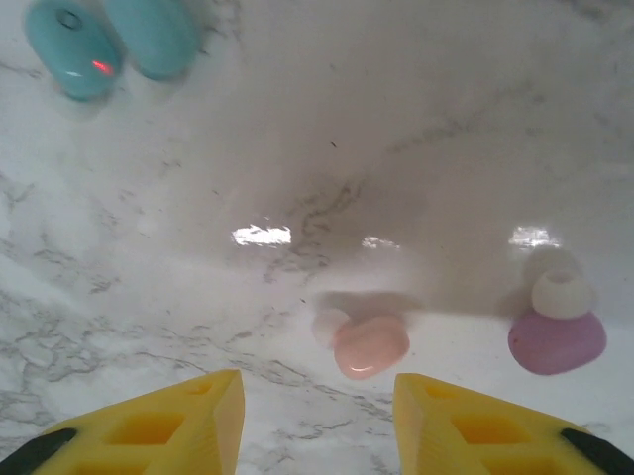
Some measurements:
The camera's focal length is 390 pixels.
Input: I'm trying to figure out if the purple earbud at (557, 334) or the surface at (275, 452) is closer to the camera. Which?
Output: purple earbud at (557, 334)
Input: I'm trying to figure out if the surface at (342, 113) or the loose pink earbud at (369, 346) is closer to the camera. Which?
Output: surface at (342, 113)
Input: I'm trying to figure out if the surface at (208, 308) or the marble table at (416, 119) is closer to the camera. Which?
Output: marble table at (416, 119)
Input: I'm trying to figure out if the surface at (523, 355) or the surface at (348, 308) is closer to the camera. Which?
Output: surface at (523, 355)
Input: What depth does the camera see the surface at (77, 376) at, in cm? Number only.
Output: 16.8
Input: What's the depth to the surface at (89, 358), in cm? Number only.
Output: 16.0
